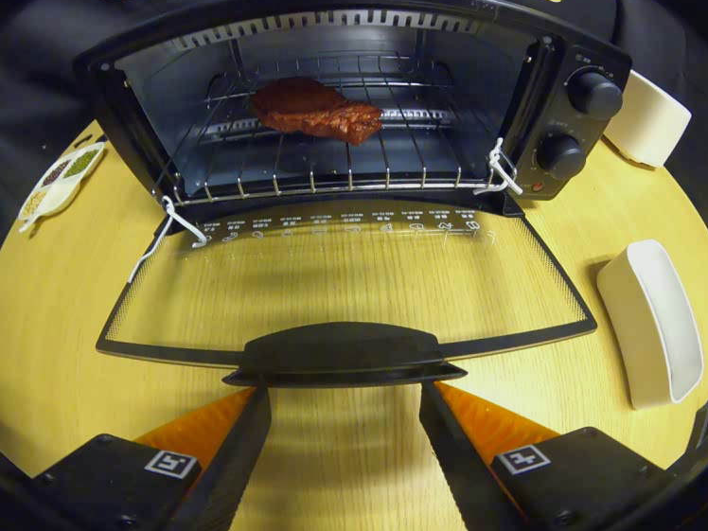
distance from camera to point (147, 114) = 13.7 cm.
point (123, 114) observed depth = 11.9 cm.
Distance (point (147, 114), point (172, 365)) = 19.2 cm.
lens-to-point (182, 278) distance = 21.1 cm.
lens-to-point (209, 207) distance = 21.5 cm.
point (257, 195) camera depth = 20.2 cm.
point (198, 445) camera distance = 8.1 cm.
camera range to point (172, 365) = 17.7 cm.
